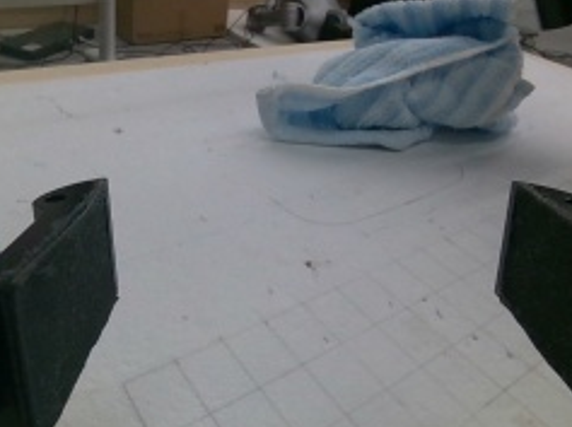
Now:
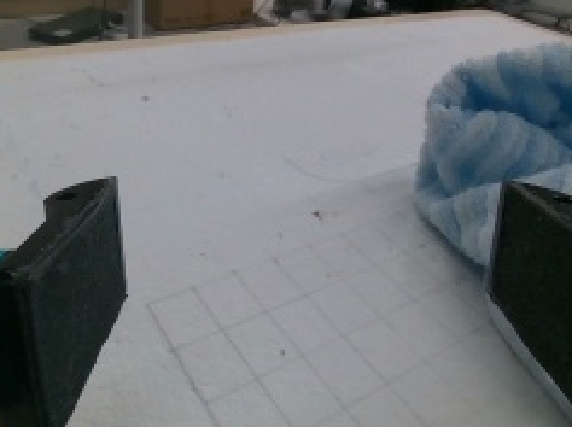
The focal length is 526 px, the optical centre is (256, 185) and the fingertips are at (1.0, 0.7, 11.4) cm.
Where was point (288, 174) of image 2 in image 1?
[275, 218]
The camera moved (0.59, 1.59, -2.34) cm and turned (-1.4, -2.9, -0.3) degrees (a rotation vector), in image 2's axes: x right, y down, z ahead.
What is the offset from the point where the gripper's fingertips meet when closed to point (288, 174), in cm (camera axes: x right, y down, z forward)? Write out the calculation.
Same point in image 1: (275, 218)
Lens distortion: small
Corrected for the turn = (275, 218) rotated by (1.4, 2.9, 0.3) degrees = (302, 205)
Parallax in y = 205 − 174 = 31 px
Pixels from centre = 205 − 185 = 20 px
Depth = (focal length × move down − pixels from centre × move ahead) ÷ parallax = (526 × 1.59 − 20 × (-2.34)) ÷ 31 = (836.34 − (-46.8)) ÷ 31 = 883.14 ÷ 31 = 28.5 cm
Right of the camera = (x − centre x) × depth ÷ focal length = (288 − 256) × 28.5 ÷ 526 = 1.7 cm
Down from the camera = (y − centre y) × depth ÷ focal length = (174 − 185) × 28.5 ÷ 526 = -0.6 cm
From the fingertips = (right, down, depth) − fingertips = (1.7, -0.6, 28.5) − (1.0, 0.7, 11.4) = (0.7, -1.3, 17.1) cm
If I closed now, would that point be between the fingertips? no
